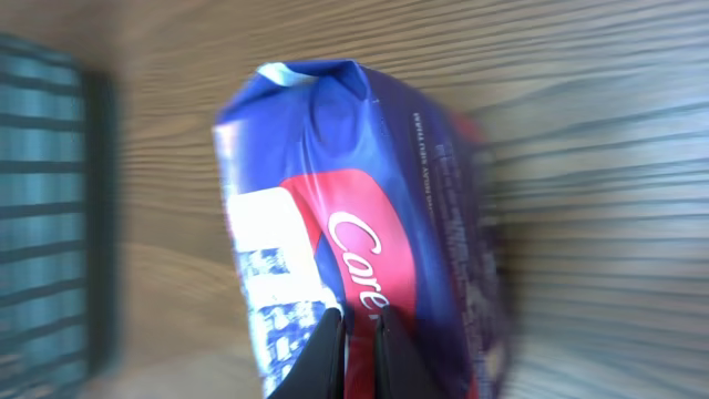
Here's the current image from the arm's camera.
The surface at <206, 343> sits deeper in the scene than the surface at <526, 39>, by 15 centimetres.
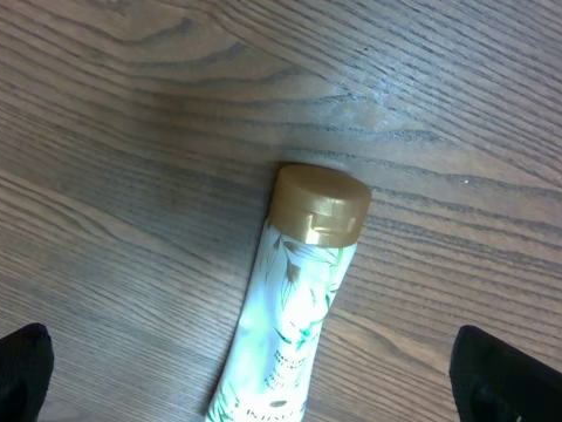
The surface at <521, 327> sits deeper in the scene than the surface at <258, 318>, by 4 centimetres.
